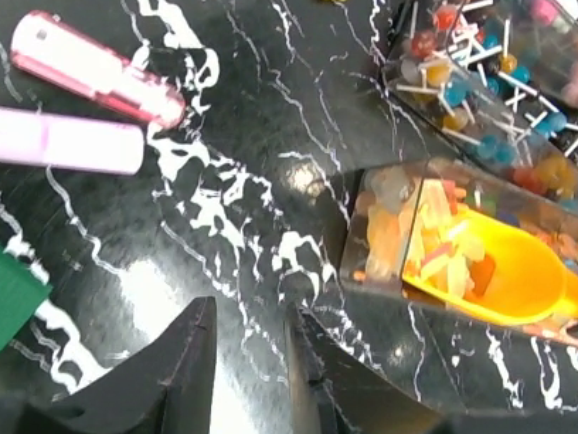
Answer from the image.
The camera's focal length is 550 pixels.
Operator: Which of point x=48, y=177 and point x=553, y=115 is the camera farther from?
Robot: point x=553, y=115
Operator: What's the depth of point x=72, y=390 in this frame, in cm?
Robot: 26.2 centimetres
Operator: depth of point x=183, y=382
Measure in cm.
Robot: 8.5 centimetres
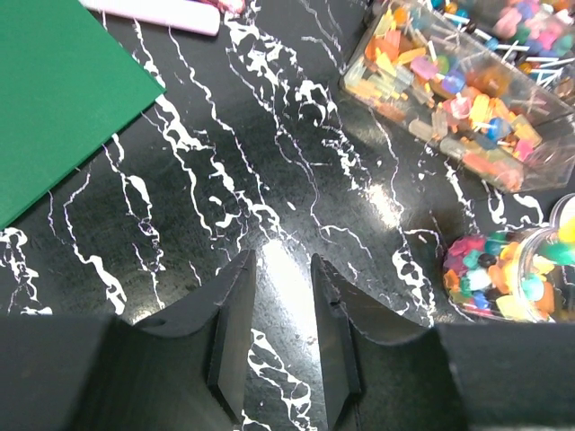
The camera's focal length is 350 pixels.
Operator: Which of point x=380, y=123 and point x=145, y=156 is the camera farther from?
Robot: point x=380, y=123
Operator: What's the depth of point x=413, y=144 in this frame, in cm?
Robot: 36.5 centimetres
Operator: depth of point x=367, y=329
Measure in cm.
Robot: 7.2 centimetres
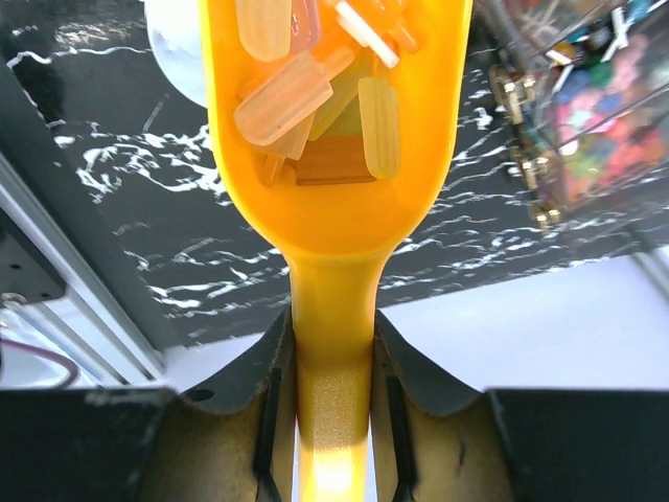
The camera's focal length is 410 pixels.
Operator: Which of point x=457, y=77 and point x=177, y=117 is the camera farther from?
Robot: point x=177, y=117
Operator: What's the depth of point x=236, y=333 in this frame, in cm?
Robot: 47.5 centimetres
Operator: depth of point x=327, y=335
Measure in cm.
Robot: 10.7 centimetres
